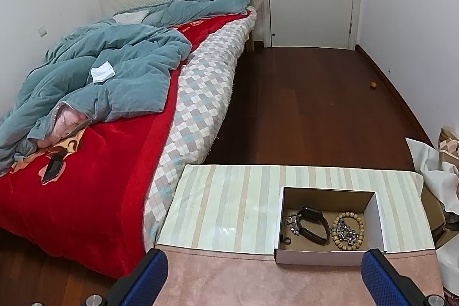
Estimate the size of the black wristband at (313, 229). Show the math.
True span ≈ 7.4 cm
Edges: (306, 207), (319, 244)
Span in the image = √((319 - 306)² + (244 - 207)²) = 39 px
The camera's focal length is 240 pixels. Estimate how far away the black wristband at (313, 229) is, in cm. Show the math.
Depth = focal length × true span / span in the image = 240 × 7.4 / 39 = 45.5 cm
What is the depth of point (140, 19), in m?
1.54
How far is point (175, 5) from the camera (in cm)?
154.7
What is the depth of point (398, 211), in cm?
46.1
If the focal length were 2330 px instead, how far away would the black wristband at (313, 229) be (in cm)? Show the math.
Depth = focal length × true span / span in the image = 2330 × 7.4 / 39 = 442.1 cm
